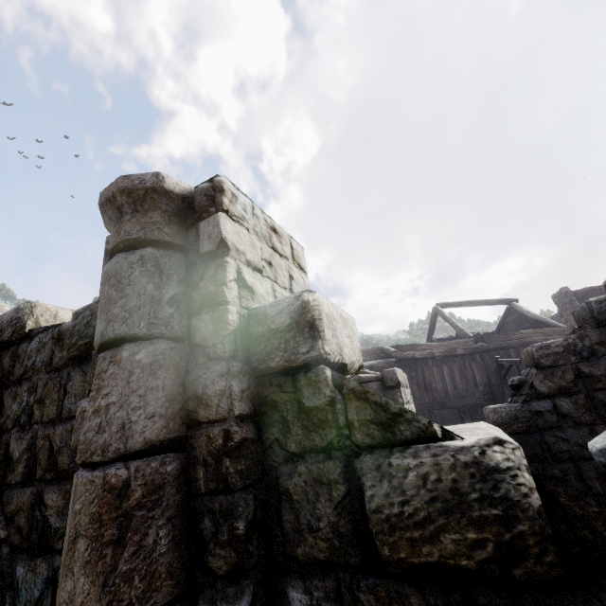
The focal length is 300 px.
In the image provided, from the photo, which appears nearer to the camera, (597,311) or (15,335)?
(15,335)

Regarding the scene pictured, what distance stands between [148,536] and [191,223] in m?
1.80

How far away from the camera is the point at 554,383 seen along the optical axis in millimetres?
5062

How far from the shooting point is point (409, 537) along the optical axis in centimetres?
125

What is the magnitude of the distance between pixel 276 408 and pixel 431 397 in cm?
1526

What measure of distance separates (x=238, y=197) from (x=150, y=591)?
2260mm

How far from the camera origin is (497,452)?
120 centimetres

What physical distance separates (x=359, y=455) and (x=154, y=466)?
1.01 meters

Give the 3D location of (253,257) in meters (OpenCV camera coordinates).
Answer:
(-0.36, -0.33, 2.19)

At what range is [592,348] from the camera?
196 inches

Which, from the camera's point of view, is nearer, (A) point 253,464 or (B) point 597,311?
(A) point 253,464

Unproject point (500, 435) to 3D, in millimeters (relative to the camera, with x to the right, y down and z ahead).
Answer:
(894, 598, 1372)

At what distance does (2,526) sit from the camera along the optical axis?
256 centimetres

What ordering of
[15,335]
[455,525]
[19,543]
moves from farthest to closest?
[15,335] → [19,543] → [455,525]

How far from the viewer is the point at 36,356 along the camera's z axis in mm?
3113

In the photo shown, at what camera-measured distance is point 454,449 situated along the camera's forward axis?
50.4 inches

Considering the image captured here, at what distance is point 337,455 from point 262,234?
170cm

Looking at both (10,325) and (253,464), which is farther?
(10,325)

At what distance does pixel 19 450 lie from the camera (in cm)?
280

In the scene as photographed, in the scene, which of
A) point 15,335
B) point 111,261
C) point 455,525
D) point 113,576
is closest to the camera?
point 455,525

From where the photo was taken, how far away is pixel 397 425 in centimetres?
144

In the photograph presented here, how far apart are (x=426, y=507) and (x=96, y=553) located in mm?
1445

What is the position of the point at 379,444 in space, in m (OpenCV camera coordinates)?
(0.36, 0.68, 1.45)
